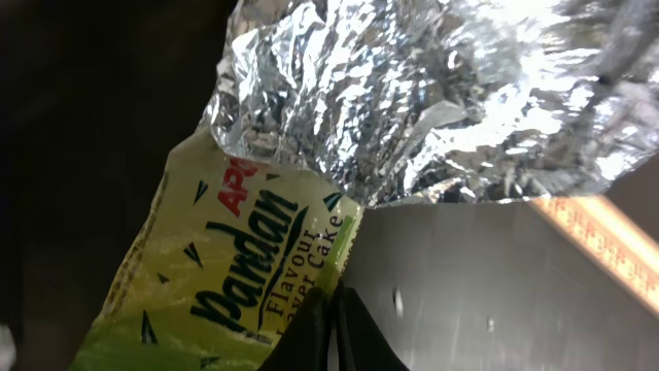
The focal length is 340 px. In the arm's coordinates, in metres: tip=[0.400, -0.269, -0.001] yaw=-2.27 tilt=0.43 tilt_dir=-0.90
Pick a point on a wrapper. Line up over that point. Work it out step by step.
Wrapper: at (460, 101)
Going straight down, the gripper lands at: (327, 299)
Gap right in the image ≈ 0.035 m
Gap up in the image ≈ 0.057 m
Image right, in the arm's axes = (cos(yaw), sin(yaw)) = (cos(-2.27), sin(-2.27)) = (-0.644, -0.765)
Image up, in the arm's axes = (-sin(yaw), cos(yaw)) = (0.765, -0.644)
Move = gap right × image right + gap up × image up = 0.035 × (-0.644, -0.765) + 0.057 × (0.765, -0.644) = (0.021, -0.063) m
Target = tip + move = (0.400, -0.269) + (0.021, -0.063) = (0.421, -0.332) m
Distance to move = √(0.021² + (-0.063)²) = 0.066 m
Lined up already (within 0.02 m)? 0.066 ≥ 0.02, so no
